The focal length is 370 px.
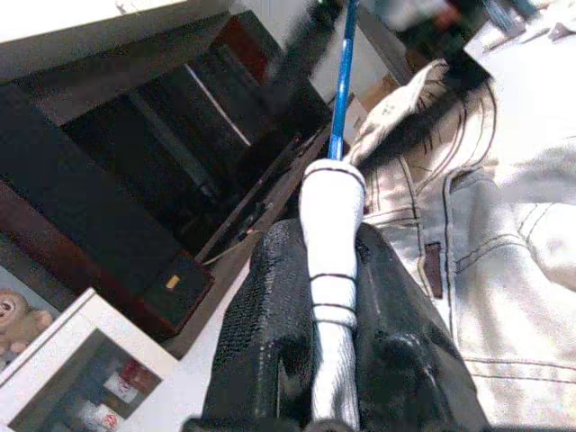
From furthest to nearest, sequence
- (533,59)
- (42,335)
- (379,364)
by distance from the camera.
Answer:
1. (42,335)
2. (533,59)
3. (379,364)

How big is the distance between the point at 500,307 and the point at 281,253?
0.173 metres

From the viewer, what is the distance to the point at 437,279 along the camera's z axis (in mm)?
245

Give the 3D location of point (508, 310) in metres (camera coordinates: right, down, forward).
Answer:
(0.114, 0.050, 0.192)

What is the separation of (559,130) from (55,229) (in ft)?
3.595

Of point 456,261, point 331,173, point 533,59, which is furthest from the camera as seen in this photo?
point 533,59

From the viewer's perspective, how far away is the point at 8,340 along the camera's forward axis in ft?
3.316

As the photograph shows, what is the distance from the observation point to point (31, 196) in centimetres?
96.0

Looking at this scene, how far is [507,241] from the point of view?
8.72 inches

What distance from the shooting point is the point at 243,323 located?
6.0 centimetres

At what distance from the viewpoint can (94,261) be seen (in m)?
1.011

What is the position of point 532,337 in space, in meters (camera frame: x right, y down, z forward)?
(0.114, 0.058, 0.173)

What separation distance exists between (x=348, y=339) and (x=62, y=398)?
3.414 feet

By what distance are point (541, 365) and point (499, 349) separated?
21 millimetres

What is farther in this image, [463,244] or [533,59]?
[533,59]

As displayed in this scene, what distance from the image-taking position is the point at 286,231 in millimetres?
81

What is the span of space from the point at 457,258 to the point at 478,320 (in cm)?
5.3

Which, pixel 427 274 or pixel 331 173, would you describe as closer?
pixel 331 173

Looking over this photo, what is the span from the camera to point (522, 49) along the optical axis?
22.77 inches

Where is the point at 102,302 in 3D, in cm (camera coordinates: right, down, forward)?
(-48.5, 22.4, 93.7)

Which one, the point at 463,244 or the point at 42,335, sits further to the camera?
the point at 42,335

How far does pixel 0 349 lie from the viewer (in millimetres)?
1003

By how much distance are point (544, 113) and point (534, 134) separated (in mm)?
38
